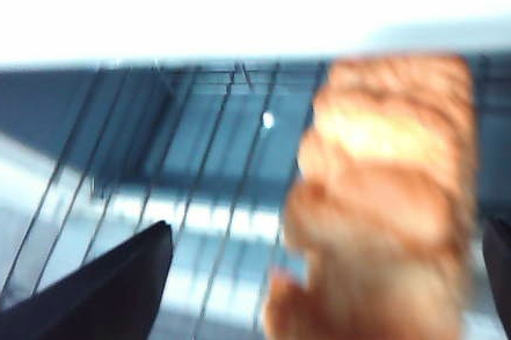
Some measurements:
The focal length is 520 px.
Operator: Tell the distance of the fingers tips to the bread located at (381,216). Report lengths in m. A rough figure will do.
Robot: 0.02 meters
